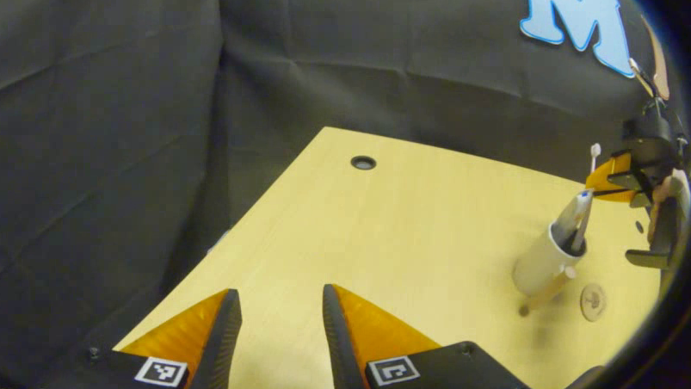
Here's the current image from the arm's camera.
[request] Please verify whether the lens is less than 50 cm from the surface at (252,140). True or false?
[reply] False.
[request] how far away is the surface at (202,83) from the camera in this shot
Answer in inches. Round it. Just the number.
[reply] 27
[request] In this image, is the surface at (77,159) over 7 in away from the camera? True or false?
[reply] True.
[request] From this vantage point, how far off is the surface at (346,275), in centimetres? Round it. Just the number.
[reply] 37
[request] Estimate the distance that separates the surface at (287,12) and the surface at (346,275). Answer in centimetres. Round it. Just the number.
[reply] 78
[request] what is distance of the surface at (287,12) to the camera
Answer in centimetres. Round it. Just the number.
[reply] 63
